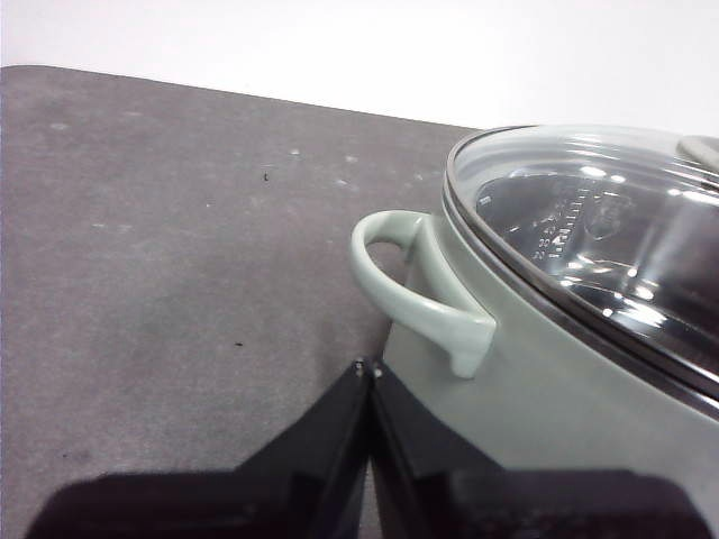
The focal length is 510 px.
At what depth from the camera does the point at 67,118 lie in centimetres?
53.3

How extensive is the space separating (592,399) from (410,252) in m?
0.091

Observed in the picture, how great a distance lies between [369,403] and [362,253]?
84 mm

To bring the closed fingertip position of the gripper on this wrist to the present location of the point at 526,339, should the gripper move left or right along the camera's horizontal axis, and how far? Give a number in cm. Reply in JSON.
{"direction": "right", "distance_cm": 5.1}

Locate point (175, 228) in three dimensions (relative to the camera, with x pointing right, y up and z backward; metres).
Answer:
(-0.149, 0.032, -0.398)

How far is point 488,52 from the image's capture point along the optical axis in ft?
2.418

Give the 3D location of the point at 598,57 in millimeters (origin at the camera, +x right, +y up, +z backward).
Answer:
(341, 315, -759)

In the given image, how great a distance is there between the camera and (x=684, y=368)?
0.137 meters

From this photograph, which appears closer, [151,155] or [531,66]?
[151,155]

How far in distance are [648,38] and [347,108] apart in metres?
0.453

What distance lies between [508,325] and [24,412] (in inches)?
9.03

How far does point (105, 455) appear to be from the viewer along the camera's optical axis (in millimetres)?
234

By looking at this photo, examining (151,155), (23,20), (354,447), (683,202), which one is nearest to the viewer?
(354,447)

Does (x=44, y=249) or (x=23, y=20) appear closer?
(x=44, y=249)

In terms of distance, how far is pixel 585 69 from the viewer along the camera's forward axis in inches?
30.19

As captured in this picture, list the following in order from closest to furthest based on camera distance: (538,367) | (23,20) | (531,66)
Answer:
1. (538,367)
2. (23,20)
3. (531,66)

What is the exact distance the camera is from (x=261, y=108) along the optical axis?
0.678m

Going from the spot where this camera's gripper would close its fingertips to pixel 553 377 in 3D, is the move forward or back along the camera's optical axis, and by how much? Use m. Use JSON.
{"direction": "forward", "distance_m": 0.029}

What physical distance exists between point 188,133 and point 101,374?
1.183 ft

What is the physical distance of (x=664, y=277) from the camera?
12.54 inches

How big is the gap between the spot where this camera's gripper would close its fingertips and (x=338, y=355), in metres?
0.185

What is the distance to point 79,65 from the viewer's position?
0.677m

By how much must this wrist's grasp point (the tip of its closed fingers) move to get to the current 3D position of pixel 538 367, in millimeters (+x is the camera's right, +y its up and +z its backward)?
(55, -5, -32)

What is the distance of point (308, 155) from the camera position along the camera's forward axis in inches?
22.53

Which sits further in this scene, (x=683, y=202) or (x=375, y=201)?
(x=375, y=201)

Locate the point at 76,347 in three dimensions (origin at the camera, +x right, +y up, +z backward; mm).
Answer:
(-160, -43, -283)

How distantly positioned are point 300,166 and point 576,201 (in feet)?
1.053
